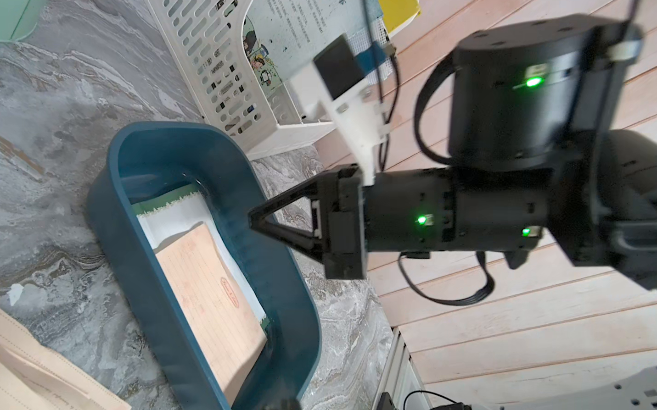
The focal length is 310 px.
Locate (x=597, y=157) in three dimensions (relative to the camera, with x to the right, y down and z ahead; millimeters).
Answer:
(135, -21, 186)

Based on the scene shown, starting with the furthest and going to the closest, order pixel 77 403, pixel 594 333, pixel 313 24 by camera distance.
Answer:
1. pixel 594 333
2. pixel 313 24
3. pixel 77 403

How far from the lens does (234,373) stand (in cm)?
26.4

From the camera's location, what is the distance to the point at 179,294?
23.4cm

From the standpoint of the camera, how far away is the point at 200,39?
1.218 ft

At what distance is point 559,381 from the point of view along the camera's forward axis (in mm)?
674

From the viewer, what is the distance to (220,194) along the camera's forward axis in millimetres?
321

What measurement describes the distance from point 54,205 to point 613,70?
1.079ft

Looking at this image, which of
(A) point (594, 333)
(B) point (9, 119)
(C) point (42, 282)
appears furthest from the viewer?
(A) point (594, 333)

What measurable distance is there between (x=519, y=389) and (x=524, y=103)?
735mm

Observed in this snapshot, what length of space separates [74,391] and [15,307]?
59 mm

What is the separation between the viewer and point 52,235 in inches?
7.26

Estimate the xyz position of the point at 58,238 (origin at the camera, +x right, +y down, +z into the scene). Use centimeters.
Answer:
(-18.9, 2.1, 18.7)

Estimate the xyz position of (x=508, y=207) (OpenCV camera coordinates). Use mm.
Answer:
(105, 3, 205)

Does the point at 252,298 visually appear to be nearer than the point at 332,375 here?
Yes

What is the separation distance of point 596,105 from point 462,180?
66mm

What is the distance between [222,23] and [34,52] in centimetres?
19.3

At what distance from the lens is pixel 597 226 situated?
0.20 meters

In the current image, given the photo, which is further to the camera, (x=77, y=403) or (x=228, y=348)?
(x=228, y=348)

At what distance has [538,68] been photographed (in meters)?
0.17

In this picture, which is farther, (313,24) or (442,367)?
(442,367)

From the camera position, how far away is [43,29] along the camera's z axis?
0.24 metres
